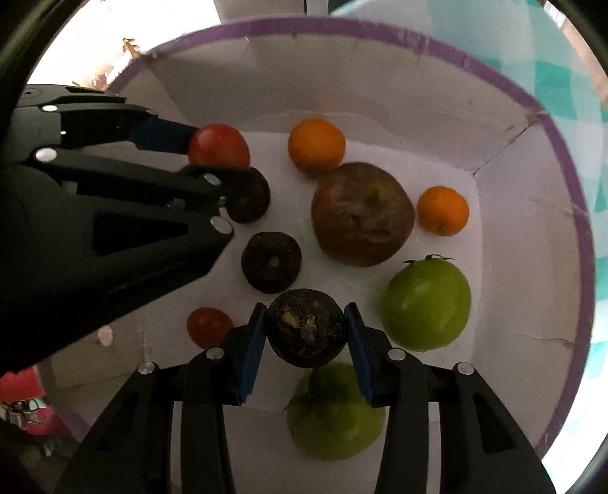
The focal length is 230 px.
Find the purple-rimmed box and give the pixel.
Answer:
(562, 160)

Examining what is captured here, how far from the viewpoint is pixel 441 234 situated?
16.8cm

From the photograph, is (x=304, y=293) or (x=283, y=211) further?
(x=283, y=211)

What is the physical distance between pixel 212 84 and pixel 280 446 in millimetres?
312

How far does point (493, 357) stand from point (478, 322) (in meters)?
0.038

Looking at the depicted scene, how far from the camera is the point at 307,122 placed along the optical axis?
0.164m

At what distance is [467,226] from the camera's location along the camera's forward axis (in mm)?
178

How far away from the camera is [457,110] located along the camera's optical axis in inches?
4.97

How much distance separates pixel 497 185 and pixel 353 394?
205mm

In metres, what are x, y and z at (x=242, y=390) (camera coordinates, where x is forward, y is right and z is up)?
(0.066, -0.021, -0.046)

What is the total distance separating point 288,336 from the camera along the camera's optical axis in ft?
0.337

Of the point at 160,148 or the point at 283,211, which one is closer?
the point at 160,148

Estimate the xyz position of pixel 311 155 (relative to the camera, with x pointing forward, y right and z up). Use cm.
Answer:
(16.4, 0.5, 7.2)

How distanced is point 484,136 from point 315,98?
14.6 centimetres

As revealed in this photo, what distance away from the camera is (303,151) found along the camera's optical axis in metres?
0.164

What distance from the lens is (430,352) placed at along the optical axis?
16.2 cm

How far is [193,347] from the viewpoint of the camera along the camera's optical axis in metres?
0.172

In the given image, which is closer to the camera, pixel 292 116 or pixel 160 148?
pixel 160 148
